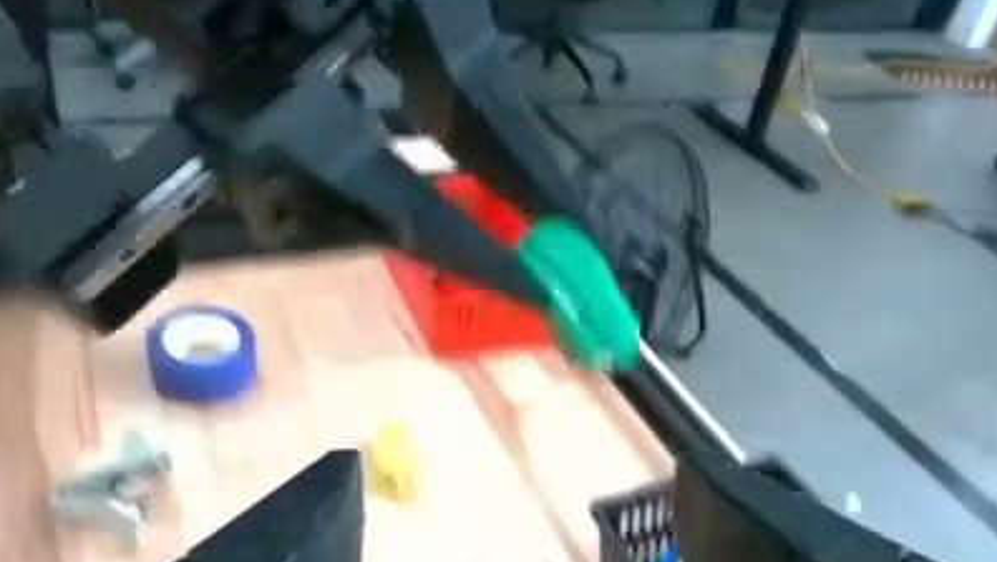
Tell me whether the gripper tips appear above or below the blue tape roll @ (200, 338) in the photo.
The gripper tips appear below the blue tape roll @ (200, 338) in the photo.
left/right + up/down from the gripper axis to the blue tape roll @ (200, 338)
The gripper should go 0.160 m to the left and 0.112 m down.
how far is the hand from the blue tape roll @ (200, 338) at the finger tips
My estimate: 0.404 m.
